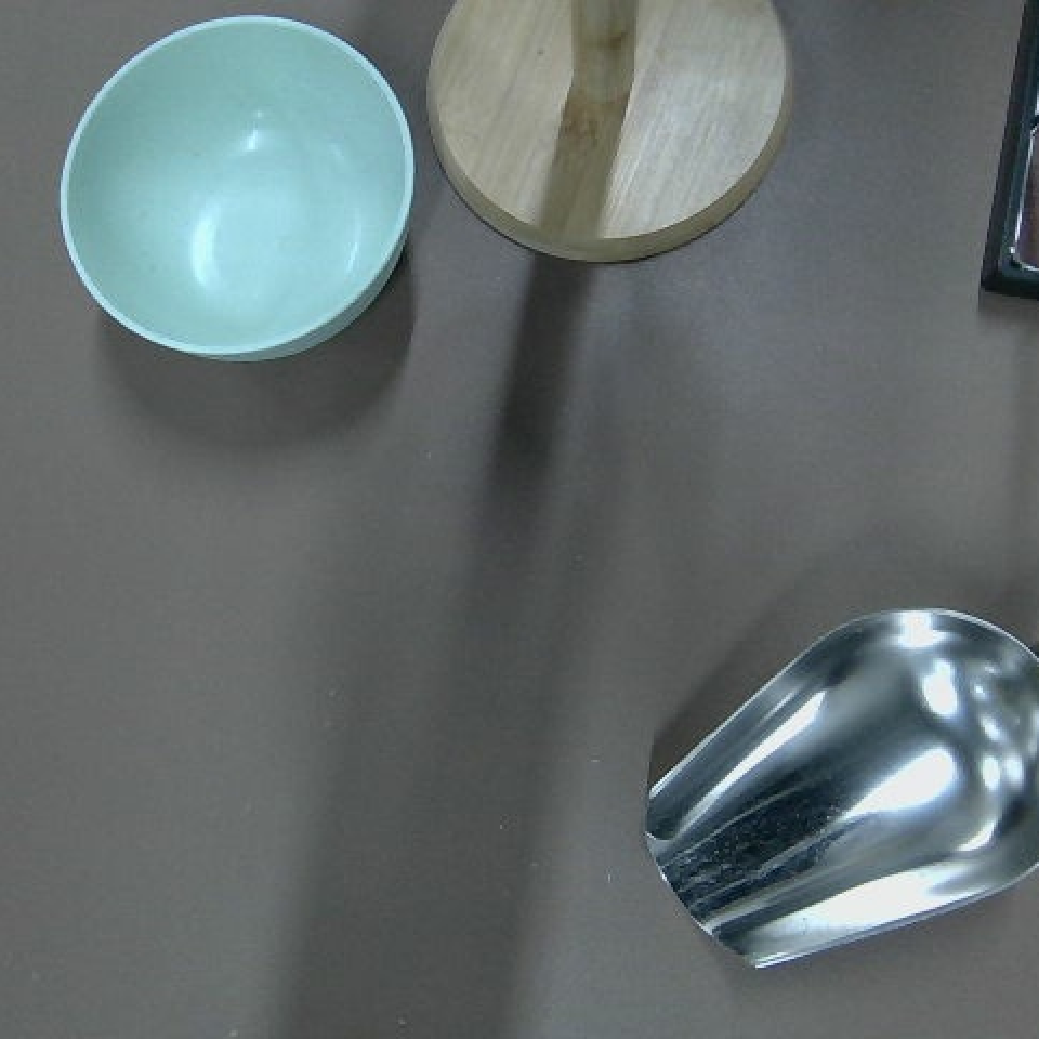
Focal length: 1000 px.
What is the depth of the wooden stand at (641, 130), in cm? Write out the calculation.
Actual size ≈ 14.1 cm
Edges: (433, 130), (782, 130)
Size in the image = 782 - 433 = 349 px
Depth = focal length · actual size / size in the image = 1000 · 14.1 / 349 = 40.4 cm
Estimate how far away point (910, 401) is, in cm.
38.8
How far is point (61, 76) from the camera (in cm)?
44.8
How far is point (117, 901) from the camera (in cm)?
38.9
